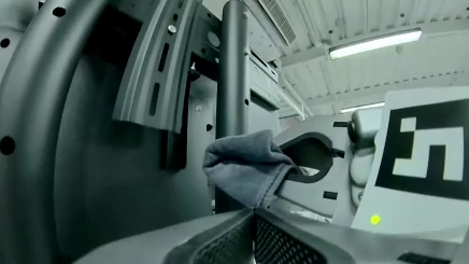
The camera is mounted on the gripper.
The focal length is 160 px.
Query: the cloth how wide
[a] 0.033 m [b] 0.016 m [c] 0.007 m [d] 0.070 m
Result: d
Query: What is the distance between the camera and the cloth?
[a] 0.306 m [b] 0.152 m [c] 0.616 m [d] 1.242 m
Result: b
